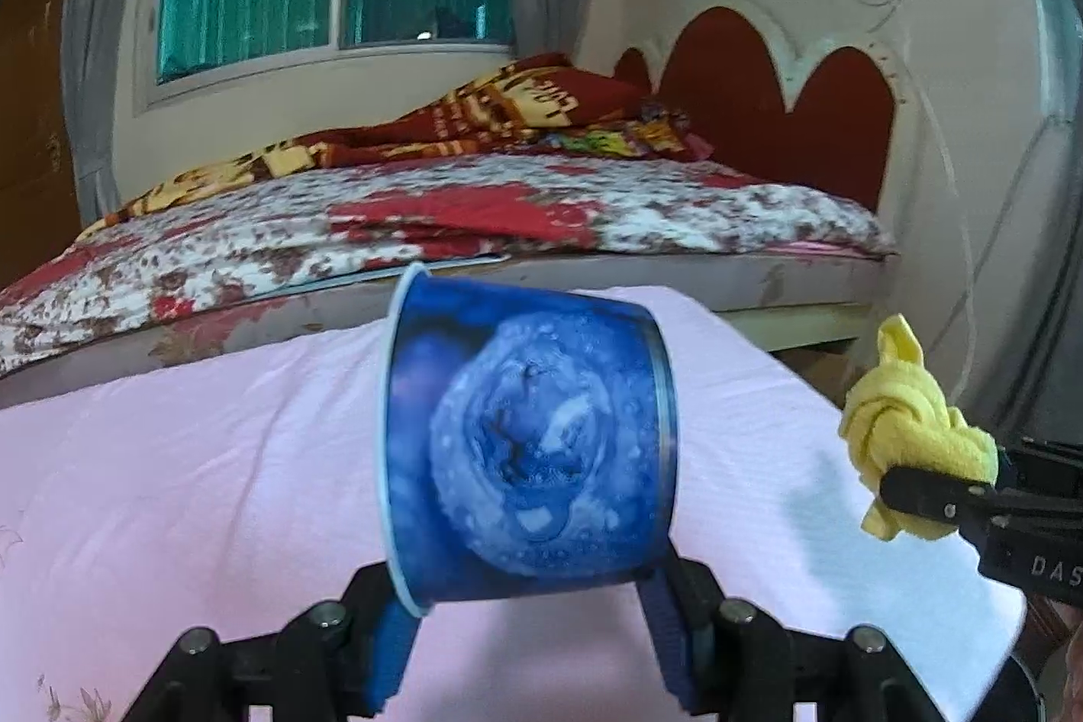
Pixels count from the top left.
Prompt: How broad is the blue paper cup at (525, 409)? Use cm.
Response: About 5.4 centimetres, judging by the image.

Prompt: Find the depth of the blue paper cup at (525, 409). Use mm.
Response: Close to 78 millimetres.

